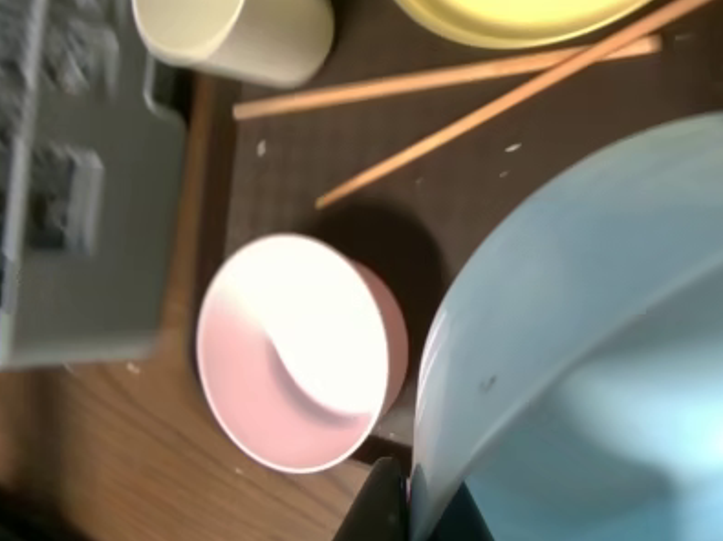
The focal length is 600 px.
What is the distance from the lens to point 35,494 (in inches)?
19.82

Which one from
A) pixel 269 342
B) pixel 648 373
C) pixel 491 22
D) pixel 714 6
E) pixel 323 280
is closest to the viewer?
pixel 648 373

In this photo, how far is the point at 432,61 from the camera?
0.31 metres

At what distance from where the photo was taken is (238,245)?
0.38 m

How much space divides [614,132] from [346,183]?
144 mm

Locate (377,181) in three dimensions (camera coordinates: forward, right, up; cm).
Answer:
(32.7, 1.0, 4.8)

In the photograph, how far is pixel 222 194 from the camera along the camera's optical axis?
387 millimetres

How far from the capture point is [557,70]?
0.27 metres

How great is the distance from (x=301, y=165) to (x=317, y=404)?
0.460 ft

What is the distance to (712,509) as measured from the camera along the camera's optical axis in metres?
0.12

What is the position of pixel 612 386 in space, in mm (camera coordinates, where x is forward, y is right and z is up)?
(127, 55, -26)

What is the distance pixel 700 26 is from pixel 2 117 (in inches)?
19.31

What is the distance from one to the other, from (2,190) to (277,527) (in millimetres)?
348

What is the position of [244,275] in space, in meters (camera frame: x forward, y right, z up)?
(0.326, -0.062, -0.003)

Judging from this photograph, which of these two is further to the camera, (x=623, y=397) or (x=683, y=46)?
(x=683, y=46)

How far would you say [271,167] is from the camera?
36.7 cm

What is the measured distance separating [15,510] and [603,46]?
0.57 meters

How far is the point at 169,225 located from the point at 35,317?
0.10 metres

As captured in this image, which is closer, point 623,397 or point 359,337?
point 623,397

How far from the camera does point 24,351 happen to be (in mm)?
356

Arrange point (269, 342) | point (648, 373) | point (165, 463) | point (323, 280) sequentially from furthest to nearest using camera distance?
point (165, 463) → point (269, 342) → point (323, 280) → point (648, 373)

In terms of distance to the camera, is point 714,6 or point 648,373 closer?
point 648,373

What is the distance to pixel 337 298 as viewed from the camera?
332 millimetres
